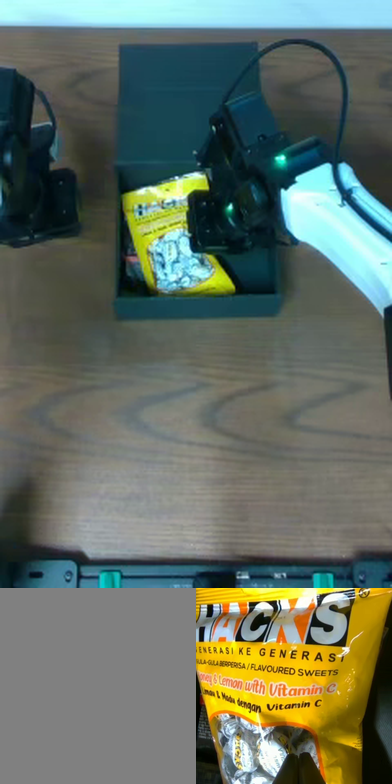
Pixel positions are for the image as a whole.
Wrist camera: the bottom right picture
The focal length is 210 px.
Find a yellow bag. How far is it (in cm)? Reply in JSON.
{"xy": [278, 662], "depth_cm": 9.4}
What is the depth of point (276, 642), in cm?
9.4
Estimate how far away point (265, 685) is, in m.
0.098
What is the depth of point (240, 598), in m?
0.103
